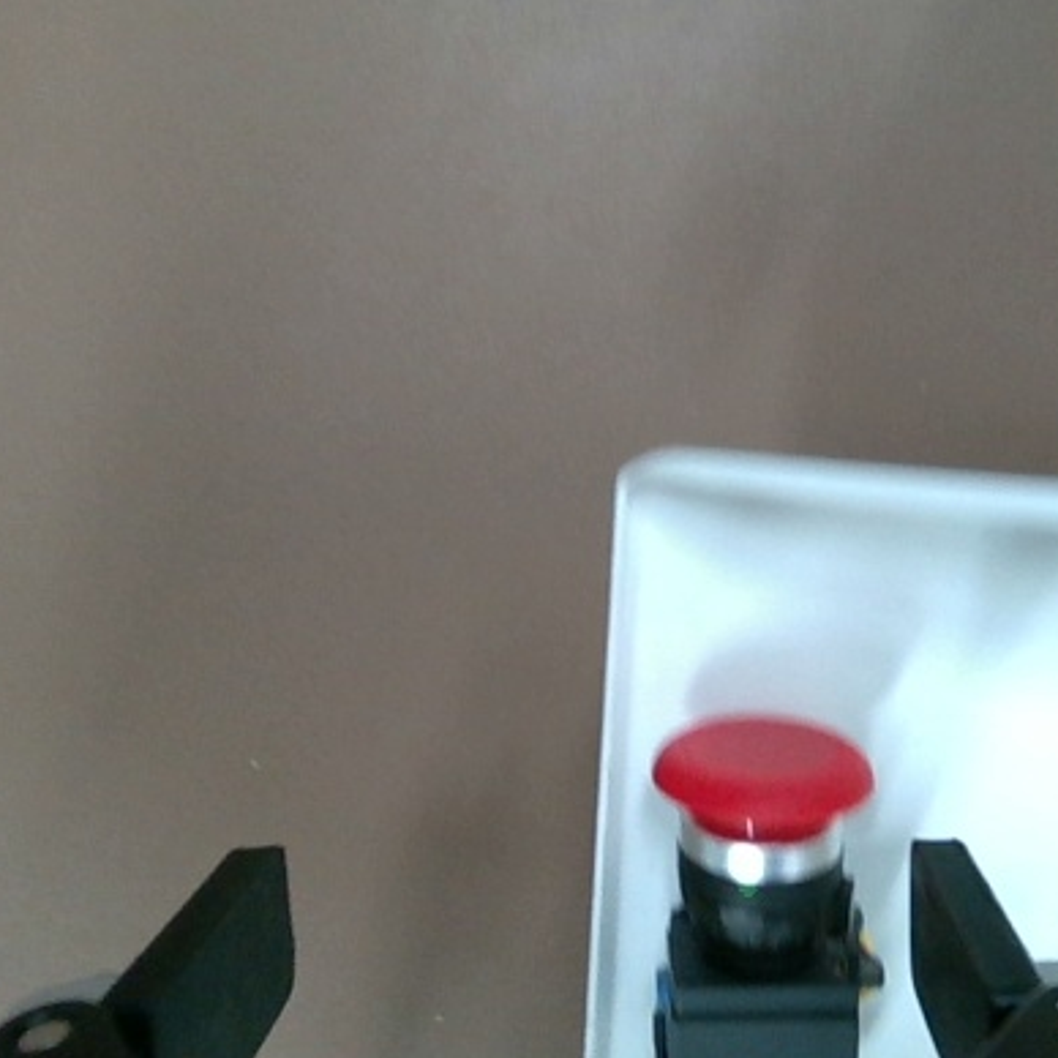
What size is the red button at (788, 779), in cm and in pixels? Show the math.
Physical size ~ 3.7 cm
Edge pixels: (655, 779), (873, 779)
Size in the image = 873 - 655 = 218 px
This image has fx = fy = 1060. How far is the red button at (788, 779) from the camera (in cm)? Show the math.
Distance = focal length * physical size / size in the image = 1060 * 3.7 / 218 = 18.0 cm
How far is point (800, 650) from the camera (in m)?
0.207
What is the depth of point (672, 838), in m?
0.207
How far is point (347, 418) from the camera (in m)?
0.344
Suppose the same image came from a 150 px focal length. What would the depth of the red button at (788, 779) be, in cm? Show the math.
Distance = focal length * physical size / size in the image = 150 * 3.7 / 218 = 2.5 cm
